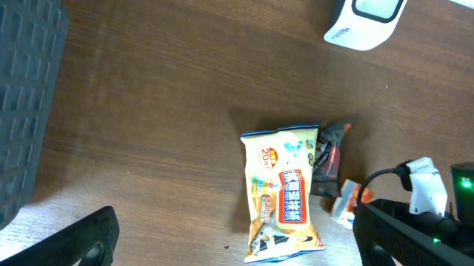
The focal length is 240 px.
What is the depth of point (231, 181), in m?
0.404
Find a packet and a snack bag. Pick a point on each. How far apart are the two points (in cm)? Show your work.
Packet: at (326, 182), depth ≈ 40.3 cm
Snack bag: at (284, 237), depth ≈ 35.8 cm
Offset in the image plane ≈ 10.9 cm
Depth offset = 40.3 - 35.8 = 4.5 cm
Straight-line distance = √(offset in the image plane² + depth offset²) = √(10.9² + 4.5²) = 11.8 cm
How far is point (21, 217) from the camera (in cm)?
36.2
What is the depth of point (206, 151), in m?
0.395
